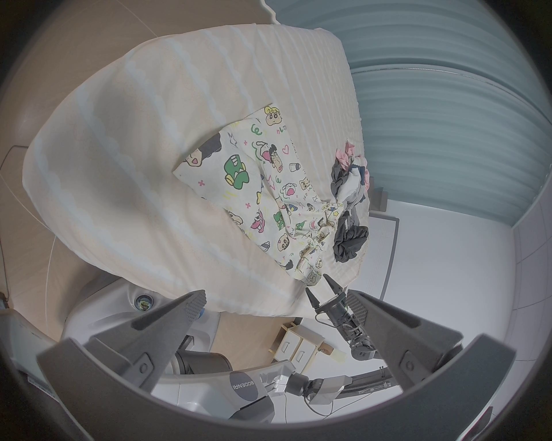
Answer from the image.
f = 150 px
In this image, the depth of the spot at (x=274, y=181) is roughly 0.32 meters.
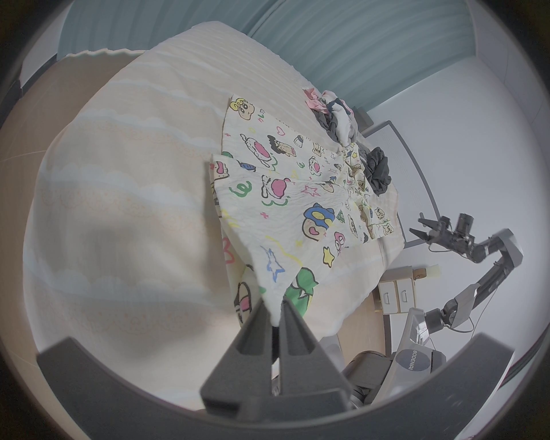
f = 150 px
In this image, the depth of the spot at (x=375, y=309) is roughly 1.31 meters.
